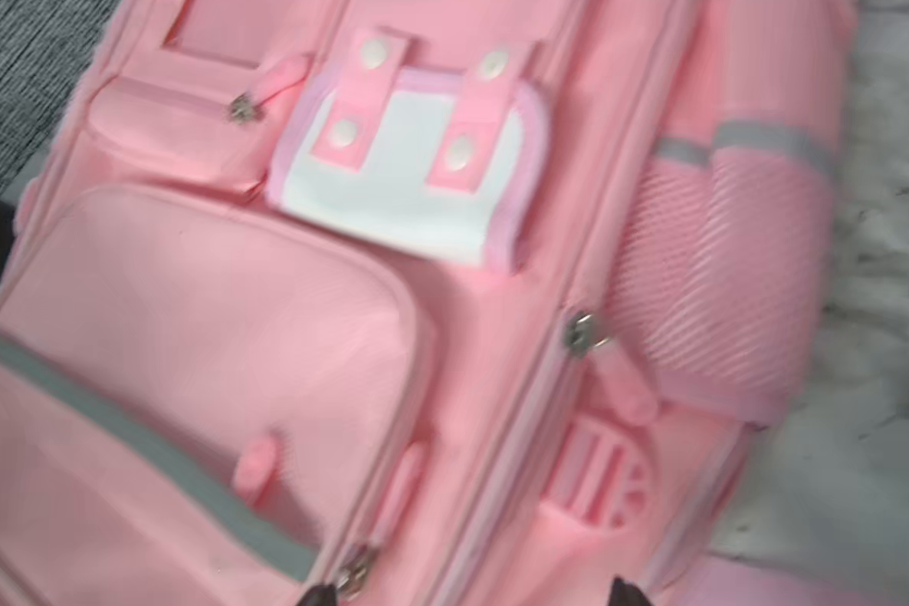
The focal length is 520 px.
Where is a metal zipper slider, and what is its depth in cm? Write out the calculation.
Location: (631, 392)
Edge pixels: (573, 318), (652, 421)
Size in pixels = √((652 - 573)² + (421 - 318)²) = 130 px
Real size ≈ 4.0 cm
Distance from the camera = focal length · real size / size in pixels = 520 · 4.0 / 130 = 16.0 cm
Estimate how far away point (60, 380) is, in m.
0.214
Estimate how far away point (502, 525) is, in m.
0.156
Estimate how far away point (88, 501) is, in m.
0.190
